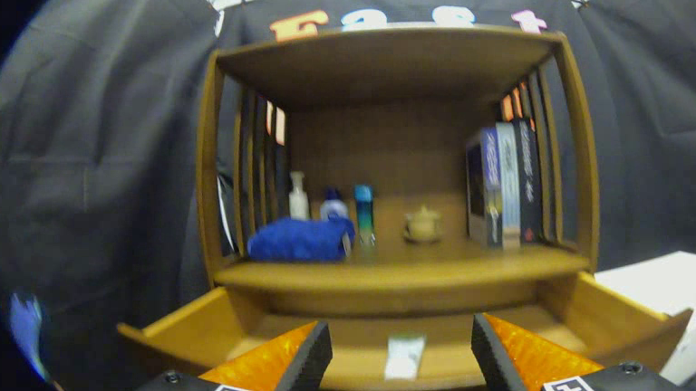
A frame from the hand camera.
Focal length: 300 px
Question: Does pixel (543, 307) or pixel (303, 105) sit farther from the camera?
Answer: That would be pixel (303, 105).

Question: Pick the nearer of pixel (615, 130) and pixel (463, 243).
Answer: Going with pixel (463, 243).

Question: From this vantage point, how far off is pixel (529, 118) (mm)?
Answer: About 469 mm from the camera.

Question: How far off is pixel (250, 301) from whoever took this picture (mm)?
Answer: About 449 mm from the camera.

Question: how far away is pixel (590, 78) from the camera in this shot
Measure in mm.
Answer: Approximately 932 mm.

